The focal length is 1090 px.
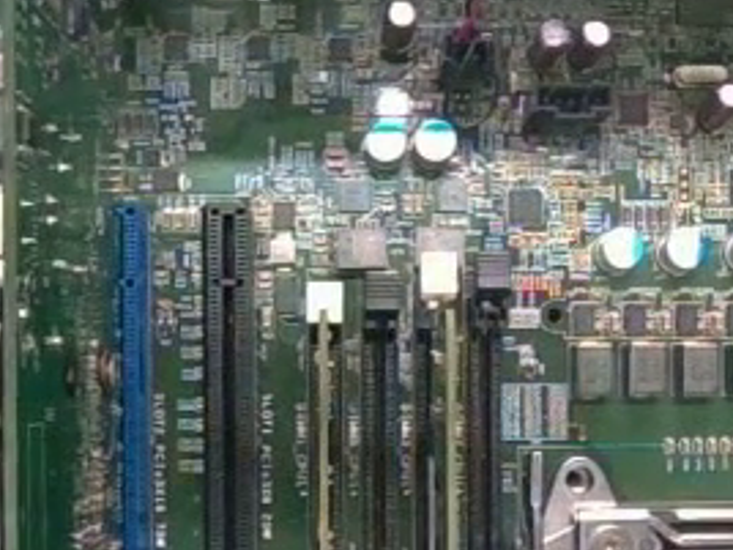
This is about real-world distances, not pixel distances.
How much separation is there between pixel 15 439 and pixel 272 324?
78 millimetres

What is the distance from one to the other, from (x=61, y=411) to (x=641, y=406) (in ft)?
0.366

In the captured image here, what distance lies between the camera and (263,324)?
0.695ft

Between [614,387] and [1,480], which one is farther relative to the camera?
[614,387]

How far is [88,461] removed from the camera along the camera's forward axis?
0.173 meters

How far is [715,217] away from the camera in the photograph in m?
0.215

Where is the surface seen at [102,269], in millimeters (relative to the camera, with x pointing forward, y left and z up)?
(187, 45, 1)

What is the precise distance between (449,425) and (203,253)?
57 millimetres

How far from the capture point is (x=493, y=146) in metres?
0.216

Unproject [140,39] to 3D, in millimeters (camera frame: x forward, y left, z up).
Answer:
(217, 44, 45)

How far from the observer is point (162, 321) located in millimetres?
212

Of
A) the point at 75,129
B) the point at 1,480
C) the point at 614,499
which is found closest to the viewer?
the point at 1,480

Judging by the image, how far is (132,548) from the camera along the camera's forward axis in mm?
202

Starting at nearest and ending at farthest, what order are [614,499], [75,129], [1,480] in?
[1,480]
[75,129]
[614,499]

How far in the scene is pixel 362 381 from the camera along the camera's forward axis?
0.686ft

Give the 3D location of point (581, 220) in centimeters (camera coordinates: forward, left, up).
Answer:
(21.5, -4.2, 1.1)

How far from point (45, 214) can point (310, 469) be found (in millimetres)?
78

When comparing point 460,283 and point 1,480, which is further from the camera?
point 460,283

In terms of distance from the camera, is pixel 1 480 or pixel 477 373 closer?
pixel 1 480

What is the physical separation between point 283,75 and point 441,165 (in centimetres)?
3.6

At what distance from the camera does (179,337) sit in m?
0.212

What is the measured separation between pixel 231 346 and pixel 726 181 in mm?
103

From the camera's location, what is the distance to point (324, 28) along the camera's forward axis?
218 mm
